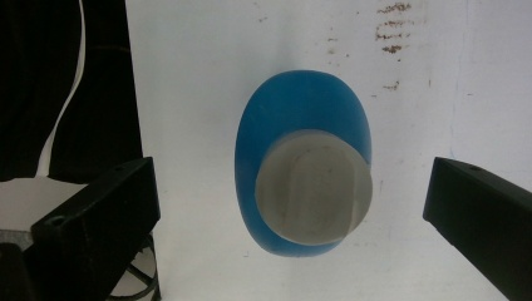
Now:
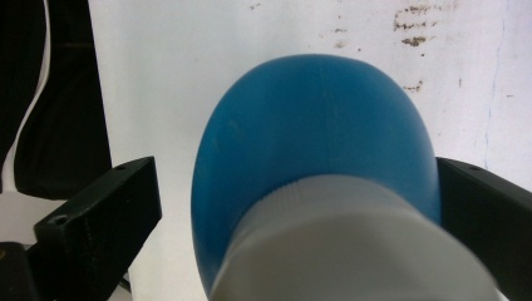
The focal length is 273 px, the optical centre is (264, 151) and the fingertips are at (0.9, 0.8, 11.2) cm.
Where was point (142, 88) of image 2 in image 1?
[169, 86]
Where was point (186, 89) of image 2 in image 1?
[205, 87]
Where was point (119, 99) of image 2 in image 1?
[150, 96]
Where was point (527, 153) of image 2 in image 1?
[484, 142]
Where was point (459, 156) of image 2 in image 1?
[430, 144]
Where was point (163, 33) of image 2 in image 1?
[187, 40]
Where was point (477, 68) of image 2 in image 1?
[443, 71]
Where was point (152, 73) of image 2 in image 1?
[177, 73]
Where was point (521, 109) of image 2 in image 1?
[479, 106]
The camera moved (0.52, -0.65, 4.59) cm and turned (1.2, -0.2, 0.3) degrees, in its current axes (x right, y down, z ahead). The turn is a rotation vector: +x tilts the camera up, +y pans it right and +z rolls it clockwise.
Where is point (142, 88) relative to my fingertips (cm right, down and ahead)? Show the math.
Match in image 1: (169, 86)
Lens distortion: small
Without the rotation = (169, 86) rotated by (-1.2, 0.2, -0.3) degrees = (170, 93)
Shift in x = 170 - 142 = 28 px
Pixels from centre = 170 - 264 = -94 px
Depth = (focal length · move right - pixels from centre · move ahead) / shift = (273 · 0.52 - (-94) · 4.59) / 28 = (141.96 - (-431.46)) / 28 = 573.42 / 28 = 20.5 cm
Right of the camera = (x - centre x) · depth / focal length = (142 - 264) · 20.5 / 273 = -9.2 cm
Down from the camera = (y - centre y) · depth / focal length = (88 - 151) · 20.5 / 273 = -4.7 cm
Offset = (right, down, depth) - fingertips = (-9.2, -4.7, 20.5) - (0.9, 0.8, 11.2) = (-10.1, -5.5, 9.3) cm
Between the fingers? no
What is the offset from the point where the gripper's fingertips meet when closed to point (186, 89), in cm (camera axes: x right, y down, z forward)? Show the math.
Match in image 1: (205, 87)
Lens distortion: small
Without the rotation = (205, 87) rotated by (-1.2, 0.2, -0.3) degrees = (206, 93)
Shift in x = 206 - 186 = 20 px
Pixels from centre = 206 - 264 = -58 px
Depth = (focal length · move right - pixels from centre · move ahead) / shift = (273 · 0.52 - (-58) · 4.59) / 20 = (141.96 - (-266.22)) / 20 = 408.18 / 20 = 20.4 cm
Right of the camera = (x - centre x) · depth / focal length = (186 - 264) · 20.4 / 273 = -5.8 cm
Down from the camera = (y - centre y) · depth / focal length = (89 - 151) · 20.4 / 273 = -4.6 cm
Offset = (right, down, depth) - fingertips = (-5.8, -4.6, 20.4) - (0.9, 0.8, 11.2) = (-6.7, -5.4, 9.2) cm
Between the fingers? no
